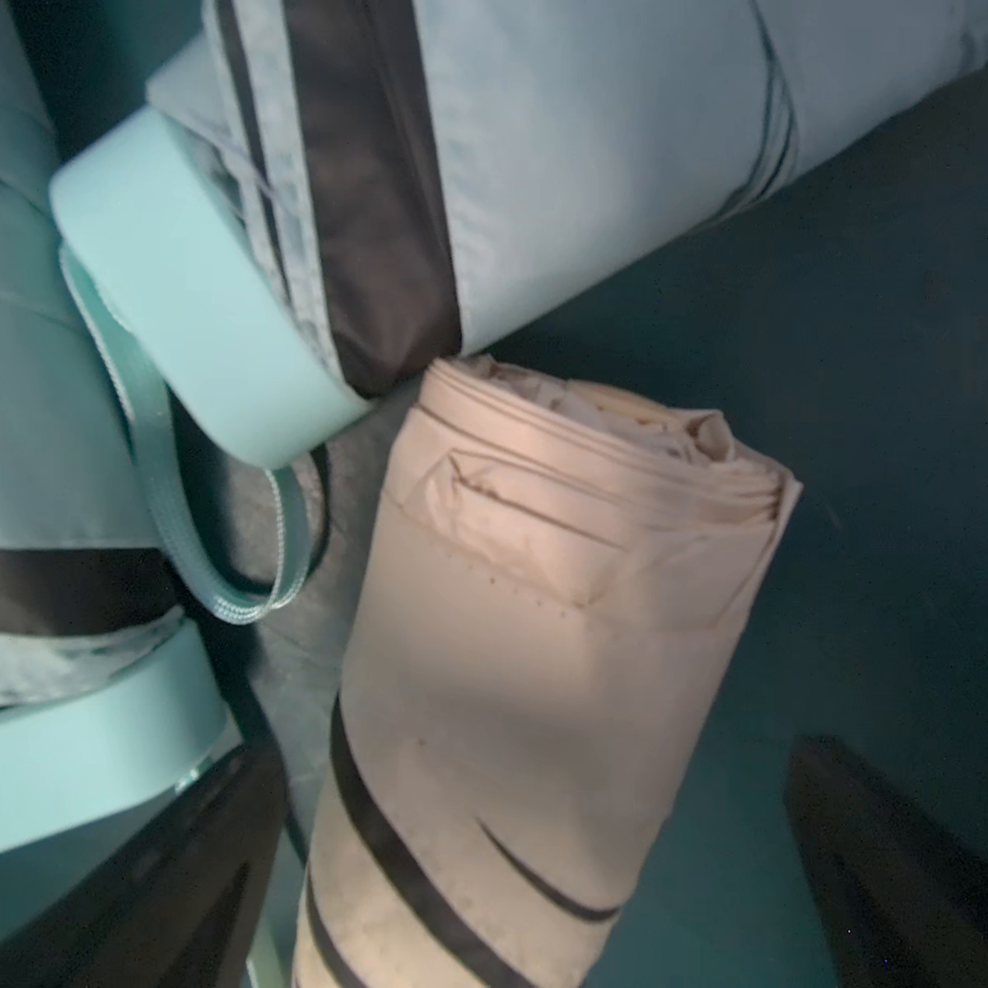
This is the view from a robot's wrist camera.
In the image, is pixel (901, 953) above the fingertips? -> No.
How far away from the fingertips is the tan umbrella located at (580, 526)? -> I'd put it at 0.049 meters.
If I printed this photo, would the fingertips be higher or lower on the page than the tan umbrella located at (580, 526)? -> In the photo, the fingertips appear lower than the tan umbrella located at (580, 526).
